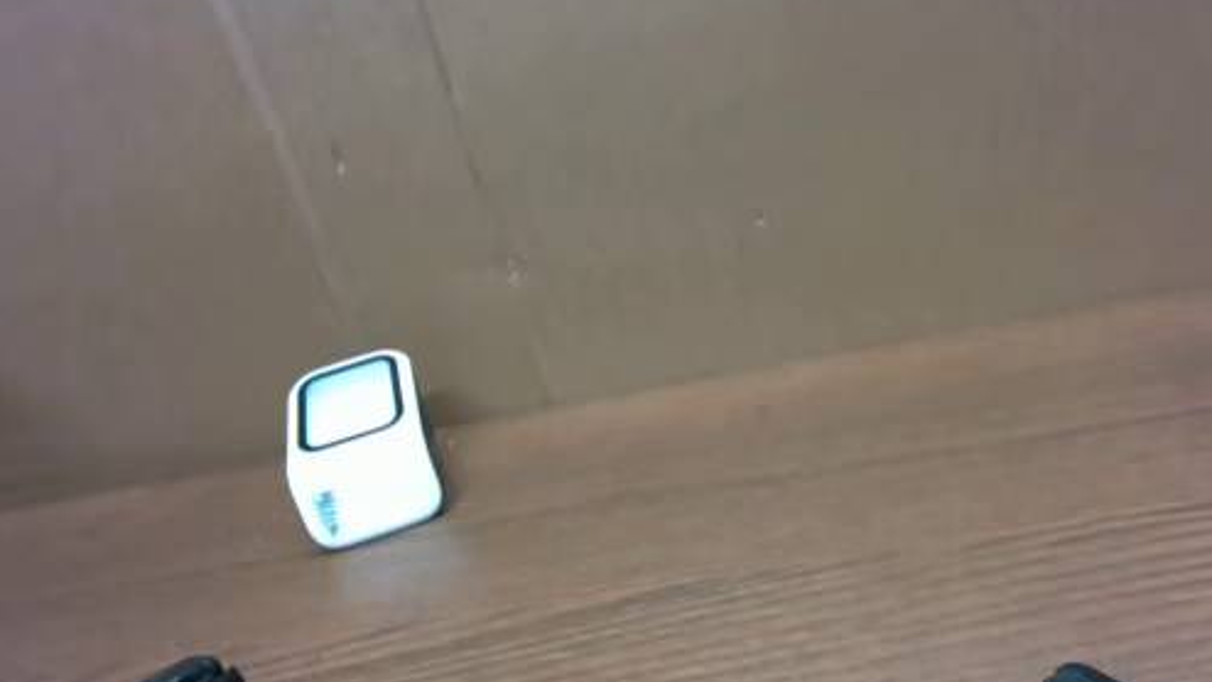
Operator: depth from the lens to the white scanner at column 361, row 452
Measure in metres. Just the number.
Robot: 0.509
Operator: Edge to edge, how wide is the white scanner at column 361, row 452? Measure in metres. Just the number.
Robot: 0.093
